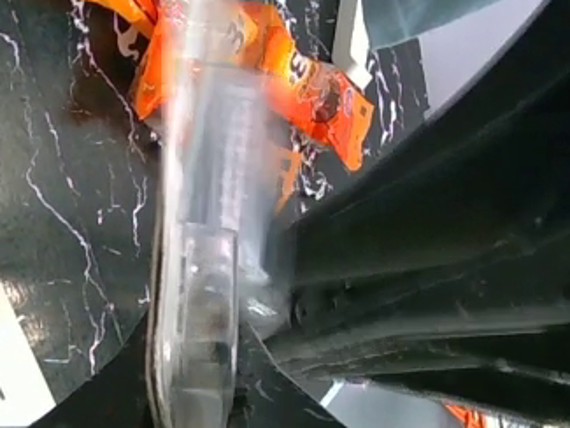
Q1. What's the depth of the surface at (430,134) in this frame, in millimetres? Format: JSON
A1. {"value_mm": 150}

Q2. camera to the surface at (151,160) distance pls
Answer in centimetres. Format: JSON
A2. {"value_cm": 43.1}

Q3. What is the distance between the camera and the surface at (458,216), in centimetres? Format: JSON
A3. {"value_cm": 14.6}

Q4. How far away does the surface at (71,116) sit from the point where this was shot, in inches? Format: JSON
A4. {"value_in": 14.8}

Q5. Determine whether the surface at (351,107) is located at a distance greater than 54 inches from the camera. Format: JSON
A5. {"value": false}

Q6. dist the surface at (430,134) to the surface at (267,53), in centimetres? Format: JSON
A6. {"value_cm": 35.2}

